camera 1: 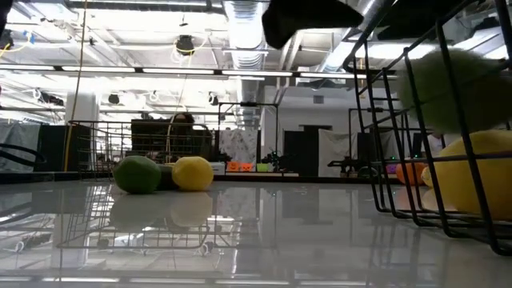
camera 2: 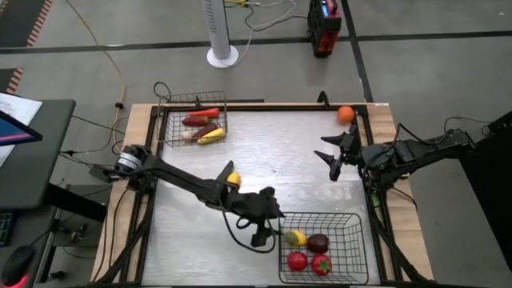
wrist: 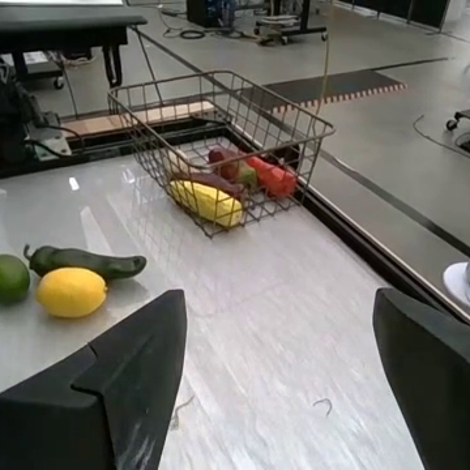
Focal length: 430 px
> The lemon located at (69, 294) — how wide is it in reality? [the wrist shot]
Roughly 7.0 cm.
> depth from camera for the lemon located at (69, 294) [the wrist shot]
It's about 42.3 cm away.
